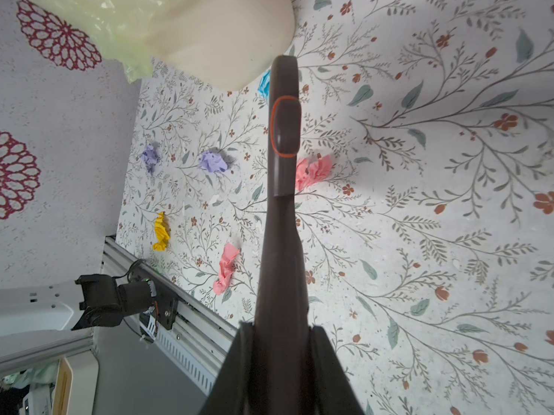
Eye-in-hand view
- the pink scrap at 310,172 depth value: 0.347m
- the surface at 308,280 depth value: 0.346m
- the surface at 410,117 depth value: 0.280m
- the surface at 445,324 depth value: 0.250m
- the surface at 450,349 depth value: 0.246m
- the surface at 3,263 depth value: 0.622m
